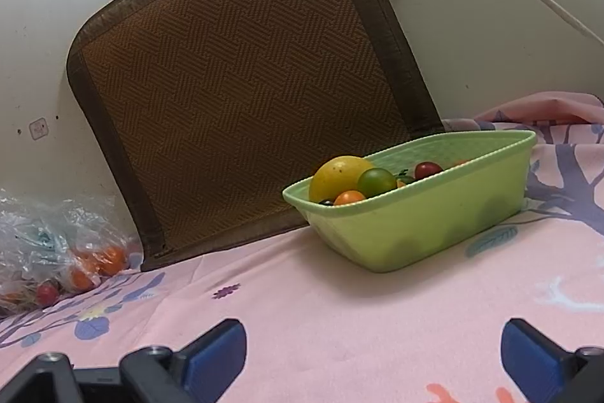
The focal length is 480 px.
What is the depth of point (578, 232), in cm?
27.6
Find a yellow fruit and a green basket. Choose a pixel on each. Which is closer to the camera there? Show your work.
Yellow fruit: at (342, 174), depth ≈ 37.9 cm
Green basket: at (387, 232), depth ≈ 29.7 cm
Compare the depths: 29.7 < 37.9
Closer: green basket
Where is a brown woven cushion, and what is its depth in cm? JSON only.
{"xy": [260, 59], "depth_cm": 48.9}
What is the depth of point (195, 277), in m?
0.412
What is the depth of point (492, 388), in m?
0.179
